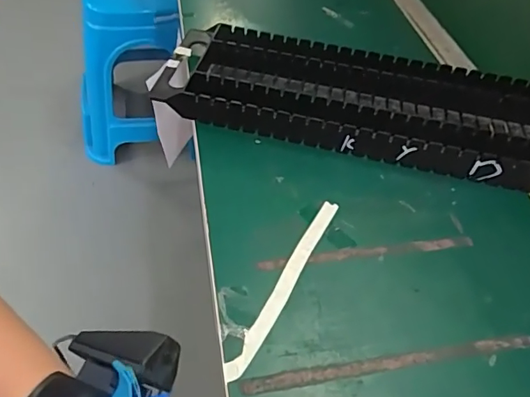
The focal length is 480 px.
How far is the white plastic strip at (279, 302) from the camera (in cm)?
35.9
